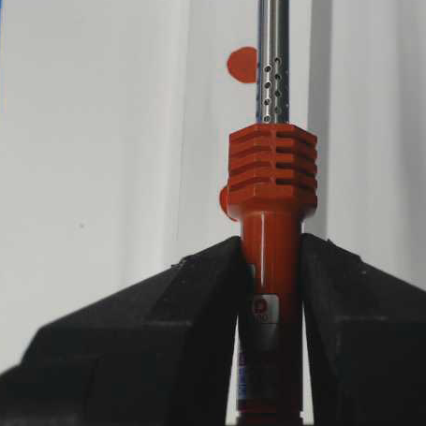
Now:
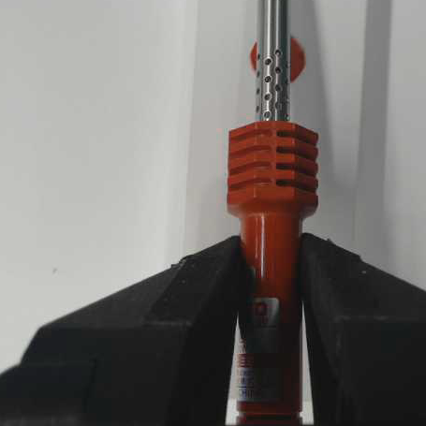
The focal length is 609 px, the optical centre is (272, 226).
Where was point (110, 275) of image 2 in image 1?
[124, 228]
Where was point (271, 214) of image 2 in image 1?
moved
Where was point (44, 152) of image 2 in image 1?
[74, 137]
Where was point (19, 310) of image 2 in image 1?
[55, 255]
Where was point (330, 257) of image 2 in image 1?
on the gripper
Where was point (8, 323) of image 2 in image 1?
[47, 265]
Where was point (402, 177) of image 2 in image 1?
[344, 155]
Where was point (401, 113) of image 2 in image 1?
[342, 108]
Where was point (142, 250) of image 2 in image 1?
[148, 209]
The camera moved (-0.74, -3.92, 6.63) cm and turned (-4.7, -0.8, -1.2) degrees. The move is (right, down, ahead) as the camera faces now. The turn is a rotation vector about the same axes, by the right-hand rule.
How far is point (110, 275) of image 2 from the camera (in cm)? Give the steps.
In image 1: (124, 228)
Lens distortion: small
Without the rotation = (124, 228) rotated by (4.7, 0.8, 1.2) degrees = (133, 175)
Shift in y = 175 - 275 = -100 px
Pixels from centre = 175 - 226 = -51 px
Depth = (focal length · move down - pixels from centre · move ahead) / shift = (609 · (-3.92) - (-51) · 6.63) / (-100) = (-2387.28 - (-338.13)) / (-100) = -2049.15 / (-100) = 20.5 cm
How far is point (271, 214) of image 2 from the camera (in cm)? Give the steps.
In image 1: it moved, so can't triangulate
Depth by eye ≈ 15.3 cm
